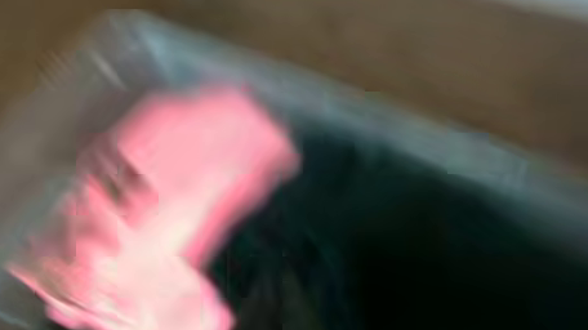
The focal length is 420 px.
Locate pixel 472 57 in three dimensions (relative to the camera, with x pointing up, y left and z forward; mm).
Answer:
(83, -137, 324)

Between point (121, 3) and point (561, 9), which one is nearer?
point (561, 9)

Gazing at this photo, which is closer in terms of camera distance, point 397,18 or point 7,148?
point 7,148

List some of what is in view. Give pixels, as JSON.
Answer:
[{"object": "pink garment", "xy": [168, 223]}]

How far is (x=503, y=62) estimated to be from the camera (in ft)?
1.041

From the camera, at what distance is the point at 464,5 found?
349mm

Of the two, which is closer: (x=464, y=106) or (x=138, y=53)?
(x=138, y=53)

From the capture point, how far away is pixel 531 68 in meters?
0.311

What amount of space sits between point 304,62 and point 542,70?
0.588 ft

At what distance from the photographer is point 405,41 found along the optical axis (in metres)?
0.344

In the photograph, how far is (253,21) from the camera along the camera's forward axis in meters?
0.394

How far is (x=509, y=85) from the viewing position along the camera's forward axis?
0.307 metres

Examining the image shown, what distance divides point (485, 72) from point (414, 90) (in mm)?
53

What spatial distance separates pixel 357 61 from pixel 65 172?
0.763 ft

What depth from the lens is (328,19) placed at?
0.373 meters

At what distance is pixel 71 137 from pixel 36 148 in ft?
0.065

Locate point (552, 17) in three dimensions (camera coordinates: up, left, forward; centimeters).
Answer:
(11.5, -20.1, 32.7)

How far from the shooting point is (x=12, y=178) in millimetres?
232
